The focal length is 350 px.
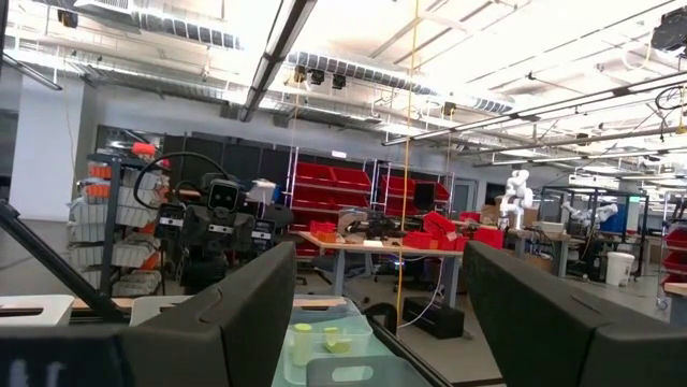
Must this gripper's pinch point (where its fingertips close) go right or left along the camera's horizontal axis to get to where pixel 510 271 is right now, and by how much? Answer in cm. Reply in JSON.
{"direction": "right", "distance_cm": 2.9}

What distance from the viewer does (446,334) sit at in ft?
9.479

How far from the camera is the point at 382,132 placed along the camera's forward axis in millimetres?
5204

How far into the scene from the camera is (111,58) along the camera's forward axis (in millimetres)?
4138

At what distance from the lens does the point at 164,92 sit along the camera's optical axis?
464.1 centimetres

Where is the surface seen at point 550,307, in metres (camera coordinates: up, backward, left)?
(-0.022, -0.068, -0.040)

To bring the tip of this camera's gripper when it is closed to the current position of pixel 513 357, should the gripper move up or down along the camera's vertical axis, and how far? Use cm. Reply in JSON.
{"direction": "down", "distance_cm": 1.9}

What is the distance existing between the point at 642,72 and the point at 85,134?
677.6cm

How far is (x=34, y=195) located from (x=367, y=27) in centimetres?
453.6

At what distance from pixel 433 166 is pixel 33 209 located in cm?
533.4

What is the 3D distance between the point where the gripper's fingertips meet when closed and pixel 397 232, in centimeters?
295.3

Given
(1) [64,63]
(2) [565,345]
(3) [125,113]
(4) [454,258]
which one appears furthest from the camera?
(3) [125,113]

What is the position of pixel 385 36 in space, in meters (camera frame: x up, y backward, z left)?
(1.748, -3.809, -0.449)

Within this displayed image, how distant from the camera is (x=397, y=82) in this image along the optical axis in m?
4.286

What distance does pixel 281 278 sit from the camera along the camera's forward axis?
0.086 meters

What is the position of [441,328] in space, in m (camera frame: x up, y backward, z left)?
(-1.105, -2.878, -0.803)

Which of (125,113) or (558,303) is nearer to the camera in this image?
(558,303)

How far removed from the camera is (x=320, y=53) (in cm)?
386.6

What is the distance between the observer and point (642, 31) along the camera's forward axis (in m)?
3.218

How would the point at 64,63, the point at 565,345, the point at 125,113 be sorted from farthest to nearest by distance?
the point at 125,113, the point at 64,63, the point at 565,345

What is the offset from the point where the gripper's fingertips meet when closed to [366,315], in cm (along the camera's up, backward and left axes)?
(-25.2, -67.2, -3.8)

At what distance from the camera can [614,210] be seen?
4507 mm

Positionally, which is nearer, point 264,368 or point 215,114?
point 264,368

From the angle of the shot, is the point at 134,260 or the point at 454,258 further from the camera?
the point at 454,258

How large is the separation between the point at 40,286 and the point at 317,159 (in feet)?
10.263

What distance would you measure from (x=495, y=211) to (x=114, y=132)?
490.7 cm

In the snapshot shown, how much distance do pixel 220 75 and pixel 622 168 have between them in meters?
5.489
